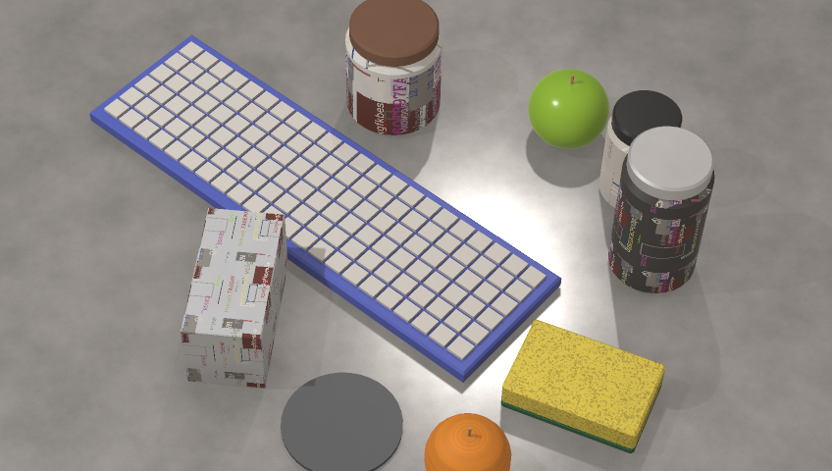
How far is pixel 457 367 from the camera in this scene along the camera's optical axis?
1.457m

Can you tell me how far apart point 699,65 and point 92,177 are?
568 millimetres

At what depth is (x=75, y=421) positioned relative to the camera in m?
1.436

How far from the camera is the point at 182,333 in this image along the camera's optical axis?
55.43 inches

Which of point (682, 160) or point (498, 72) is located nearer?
point (682, 160)

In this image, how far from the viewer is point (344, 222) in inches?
60.80

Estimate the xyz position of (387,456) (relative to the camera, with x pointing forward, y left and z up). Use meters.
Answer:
(1.416, 0.023, -0.173)

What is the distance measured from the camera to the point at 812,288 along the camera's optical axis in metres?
1.529

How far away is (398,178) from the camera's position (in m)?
1.580

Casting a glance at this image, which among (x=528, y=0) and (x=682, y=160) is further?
(x=528, y=0)

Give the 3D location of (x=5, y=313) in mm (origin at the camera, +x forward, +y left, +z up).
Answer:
(1500, 341, -65)

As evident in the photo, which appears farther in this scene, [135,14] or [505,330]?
[135,14]

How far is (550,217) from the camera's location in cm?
157.3

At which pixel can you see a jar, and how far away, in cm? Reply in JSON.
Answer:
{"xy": [661, 209], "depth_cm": 143.0}

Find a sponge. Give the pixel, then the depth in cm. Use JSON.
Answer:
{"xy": [583, 386], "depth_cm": 143.0}

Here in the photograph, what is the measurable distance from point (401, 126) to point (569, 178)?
156 millimetres

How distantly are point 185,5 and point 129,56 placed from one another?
0.083 meters

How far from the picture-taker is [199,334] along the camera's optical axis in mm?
1407

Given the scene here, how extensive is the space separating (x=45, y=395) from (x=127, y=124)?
0.921 ft
